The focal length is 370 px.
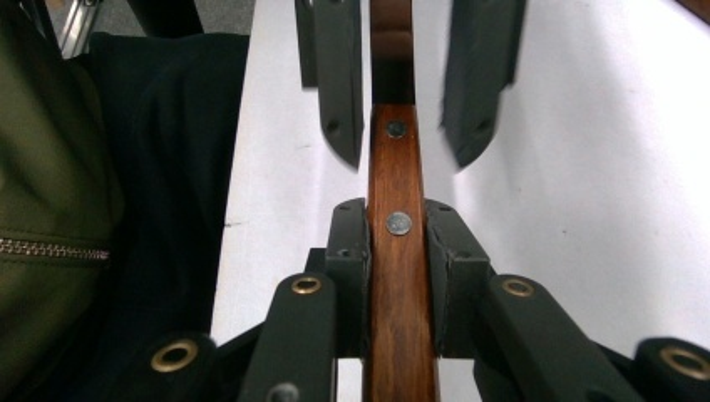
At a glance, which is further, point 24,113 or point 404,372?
point 24,113

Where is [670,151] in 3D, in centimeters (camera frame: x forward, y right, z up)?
(14.5, 12.7, 2.0)

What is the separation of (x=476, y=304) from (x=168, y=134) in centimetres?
23.8

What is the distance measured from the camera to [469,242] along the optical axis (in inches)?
2.96

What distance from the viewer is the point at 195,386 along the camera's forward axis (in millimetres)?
49

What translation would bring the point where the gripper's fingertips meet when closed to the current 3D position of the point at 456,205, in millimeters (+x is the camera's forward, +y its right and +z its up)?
(29, 31, 5)

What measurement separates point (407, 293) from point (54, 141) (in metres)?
0.207

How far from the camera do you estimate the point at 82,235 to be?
19.1cm

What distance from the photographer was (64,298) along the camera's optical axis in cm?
18.1

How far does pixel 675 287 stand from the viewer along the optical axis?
0.415ft

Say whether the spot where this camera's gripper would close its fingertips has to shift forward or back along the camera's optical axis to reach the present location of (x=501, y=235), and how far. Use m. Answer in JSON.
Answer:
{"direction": "forward", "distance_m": 0.024}

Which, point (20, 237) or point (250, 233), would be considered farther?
point (20, 237)

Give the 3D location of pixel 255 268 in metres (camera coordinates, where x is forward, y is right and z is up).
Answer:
(0.136, -0.037, -0.025)

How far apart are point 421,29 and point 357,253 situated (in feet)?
0.468

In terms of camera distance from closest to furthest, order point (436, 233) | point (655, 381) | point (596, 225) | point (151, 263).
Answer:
point (655, 381) → point (436, 233) → point (596, 225) → point (151, 263)

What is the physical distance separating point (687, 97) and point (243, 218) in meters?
0.192

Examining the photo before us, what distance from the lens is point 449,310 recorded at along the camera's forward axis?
69 mm

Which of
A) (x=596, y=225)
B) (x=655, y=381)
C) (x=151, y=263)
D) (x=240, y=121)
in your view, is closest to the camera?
(x=655, y=381)

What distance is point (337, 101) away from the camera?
7.8 centimetres

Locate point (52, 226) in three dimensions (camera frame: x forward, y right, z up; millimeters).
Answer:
(176, -148, -13)

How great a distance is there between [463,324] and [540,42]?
0.506ft

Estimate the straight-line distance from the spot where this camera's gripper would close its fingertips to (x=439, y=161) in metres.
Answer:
0.050

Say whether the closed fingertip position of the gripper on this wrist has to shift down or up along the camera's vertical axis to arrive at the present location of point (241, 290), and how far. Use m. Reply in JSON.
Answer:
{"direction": "down", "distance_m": 0.026}

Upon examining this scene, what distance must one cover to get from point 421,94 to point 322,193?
6.3cm

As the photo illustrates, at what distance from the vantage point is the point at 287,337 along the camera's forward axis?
0.055m

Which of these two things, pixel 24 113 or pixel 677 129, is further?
pixel 24 113

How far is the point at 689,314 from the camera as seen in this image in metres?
0.123
